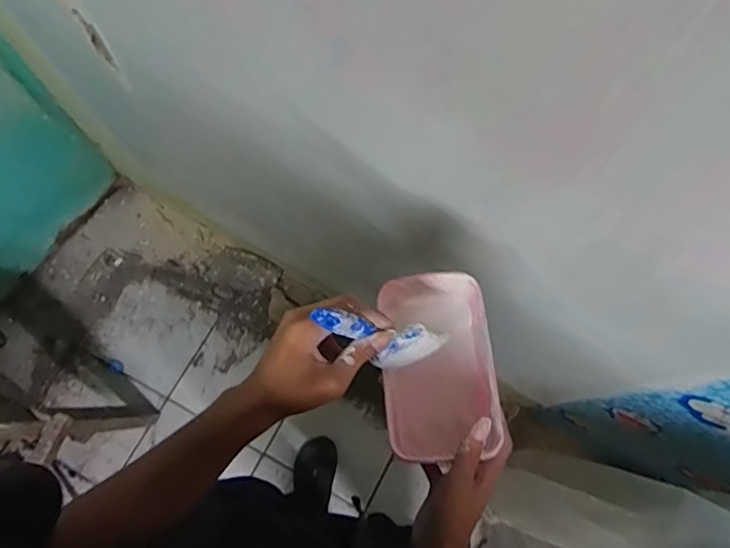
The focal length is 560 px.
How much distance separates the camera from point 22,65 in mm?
1186

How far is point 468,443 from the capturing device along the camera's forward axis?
50.5cm

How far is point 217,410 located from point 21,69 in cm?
108.7

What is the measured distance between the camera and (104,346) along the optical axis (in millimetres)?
1573

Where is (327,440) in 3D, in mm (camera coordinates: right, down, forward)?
(-100, 444, 1489)

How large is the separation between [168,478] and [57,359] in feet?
4.203

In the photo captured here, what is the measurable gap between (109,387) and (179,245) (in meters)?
0.450

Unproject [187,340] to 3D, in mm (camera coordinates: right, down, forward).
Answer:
(-503, 190, 1591)

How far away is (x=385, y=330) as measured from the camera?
1.551 ft

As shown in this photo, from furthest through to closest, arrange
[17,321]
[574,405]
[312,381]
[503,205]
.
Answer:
[17,321] > [574,405] > [503,205] > [312,381]

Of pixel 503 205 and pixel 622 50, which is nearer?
pixel 622 50

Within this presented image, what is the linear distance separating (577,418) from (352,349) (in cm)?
106.6

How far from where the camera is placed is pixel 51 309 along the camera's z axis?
1.594m

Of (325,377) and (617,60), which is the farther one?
(325,377)

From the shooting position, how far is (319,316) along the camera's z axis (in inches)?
16.74

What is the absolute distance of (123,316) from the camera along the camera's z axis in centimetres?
160.4

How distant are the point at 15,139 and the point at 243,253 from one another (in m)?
0.617

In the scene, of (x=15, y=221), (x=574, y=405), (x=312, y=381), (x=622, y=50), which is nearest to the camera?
(x=622, y=50)

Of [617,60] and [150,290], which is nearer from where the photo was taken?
[617,60]

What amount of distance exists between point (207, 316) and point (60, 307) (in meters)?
0.418

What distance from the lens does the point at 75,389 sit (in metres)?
1.547

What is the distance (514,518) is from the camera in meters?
1.045

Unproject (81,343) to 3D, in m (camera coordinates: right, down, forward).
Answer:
(-0.795, 0.193, 1.569)
